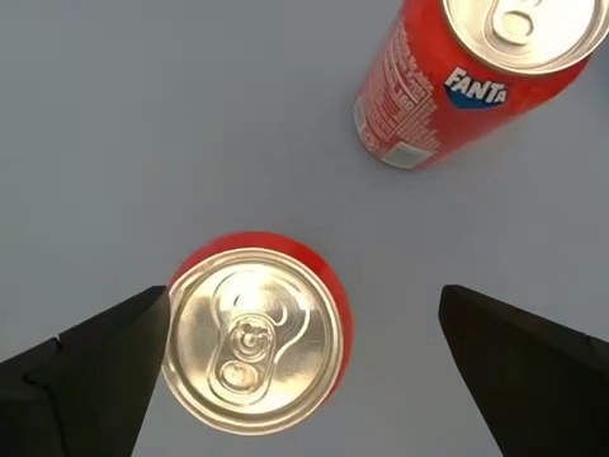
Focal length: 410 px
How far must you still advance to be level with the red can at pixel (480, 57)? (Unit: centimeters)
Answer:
5.0 centimeters forward.
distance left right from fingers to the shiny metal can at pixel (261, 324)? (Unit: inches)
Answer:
It's 0.5 inches left.
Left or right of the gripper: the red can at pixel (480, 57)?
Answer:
The red can at pixel (480, 57)? right.
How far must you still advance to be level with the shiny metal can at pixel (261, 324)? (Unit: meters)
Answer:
Estimated 0.009 meters.
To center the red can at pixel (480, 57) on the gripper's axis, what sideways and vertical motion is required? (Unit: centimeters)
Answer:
It's 6.0 centimeters right and 6.4 centimeters up.
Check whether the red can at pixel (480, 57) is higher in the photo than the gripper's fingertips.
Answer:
Yes.
